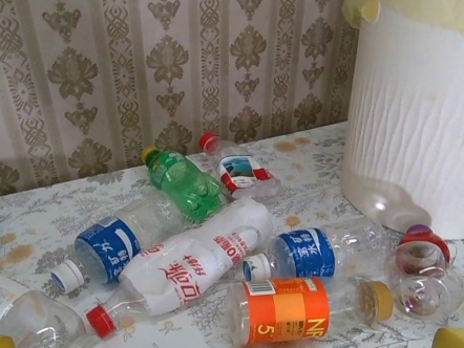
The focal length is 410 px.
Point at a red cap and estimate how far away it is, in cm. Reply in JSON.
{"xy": [99, 318], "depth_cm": 39.2}
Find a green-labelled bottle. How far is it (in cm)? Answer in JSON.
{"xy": [194, 191], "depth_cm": 53.1}
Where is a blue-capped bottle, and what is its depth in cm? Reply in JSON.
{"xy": [346, 248], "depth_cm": 44.7}
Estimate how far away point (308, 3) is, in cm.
67.6
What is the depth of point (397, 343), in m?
0.40
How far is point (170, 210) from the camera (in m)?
0.49
